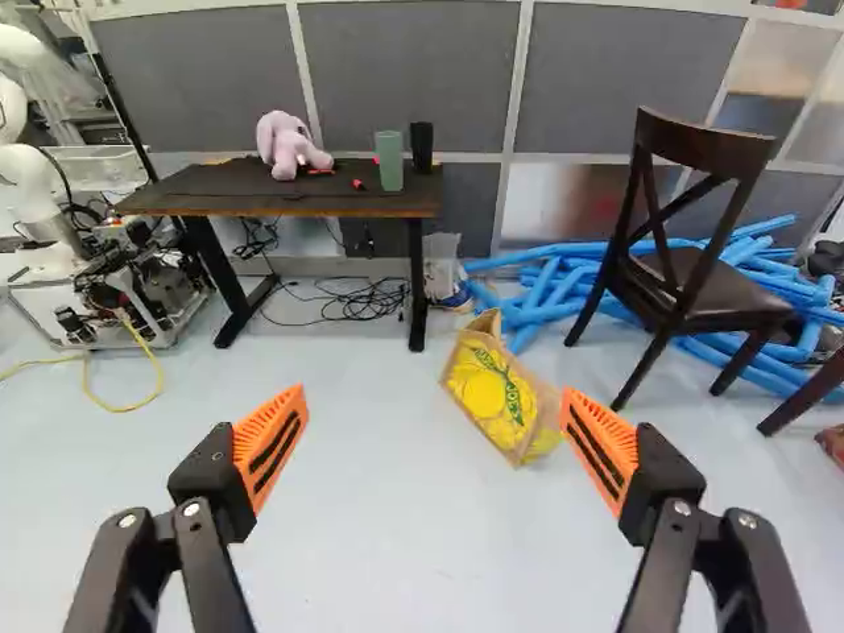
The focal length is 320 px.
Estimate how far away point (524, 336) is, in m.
1.356
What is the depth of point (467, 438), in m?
1.072
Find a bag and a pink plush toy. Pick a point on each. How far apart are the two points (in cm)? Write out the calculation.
Bag: pixel (511, 405), depth ≈ 98.4 cm
Pink plush toy: pixel (285, 145), depth ≈ 113.2 cm
Difference in the image plane ≈ 119.0 cm
Depth difference = 113.2 - 98.4 = 14.8 cm
Distance = √(difference in the image plane² + depth difference²) = √(119.0² + 14.8²) = 119.9 cm
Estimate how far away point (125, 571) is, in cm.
8.6
